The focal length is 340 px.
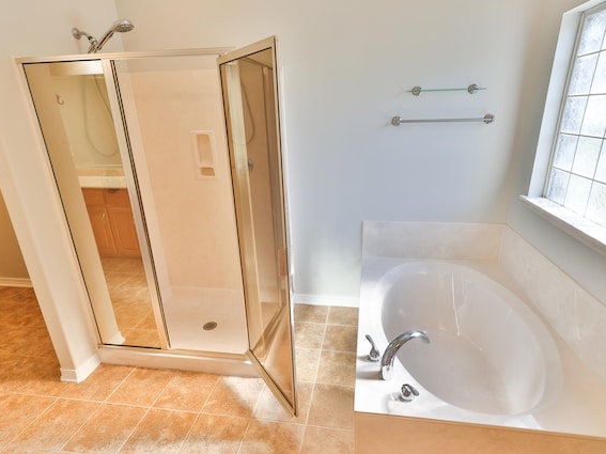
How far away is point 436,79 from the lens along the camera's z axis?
2053 millimetres

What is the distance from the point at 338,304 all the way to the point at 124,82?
7.49 feet

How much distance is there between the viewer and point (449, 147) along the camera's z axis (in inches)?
85.7

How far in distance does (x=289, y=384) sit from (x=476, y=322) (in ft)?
3.99

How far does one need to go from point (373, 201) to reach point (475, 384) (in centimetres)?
128

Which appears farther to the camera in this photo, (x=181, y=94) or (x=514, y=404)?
(x=181, y=94)

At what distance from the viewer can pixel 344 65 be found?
215cm

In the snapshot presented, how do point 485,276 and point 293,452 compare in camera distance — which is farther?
point 485,276

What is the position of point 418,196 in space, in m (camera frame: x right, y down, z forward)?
(0.82, -0.22, 2.32)

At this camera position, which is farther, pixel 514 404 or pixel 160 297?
pixel 160 297

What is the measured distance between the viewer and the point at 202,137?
2.51m

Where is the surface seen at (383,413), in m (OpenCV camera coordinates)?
(0.29, 0.68, 1.21)

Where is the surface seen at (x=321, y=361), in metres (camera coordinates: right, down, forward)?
(0.12, 0.86, 2.14)

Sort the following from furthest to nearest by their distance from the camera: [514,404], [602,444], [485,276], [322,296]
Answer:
1. [322,296]
2. [485,276]
3. [514,404]
4. [602,444]

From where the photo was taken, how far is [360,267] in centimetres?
256

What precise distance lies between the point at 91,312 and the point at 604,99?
9.62 ft

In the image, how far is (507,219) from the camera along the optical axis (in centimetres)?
223

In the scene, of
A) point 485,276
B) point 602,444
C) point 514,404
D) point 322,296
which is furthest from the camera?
point 322,296

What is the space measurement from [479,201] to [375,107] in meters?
0.95

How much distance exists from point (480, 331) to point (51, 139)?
8.73 ft

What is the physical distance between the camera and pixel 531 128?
76.4 inches

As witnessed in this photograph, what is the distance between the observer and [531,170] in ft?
6.26

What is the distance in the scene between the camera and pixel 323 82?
2207 millimetres
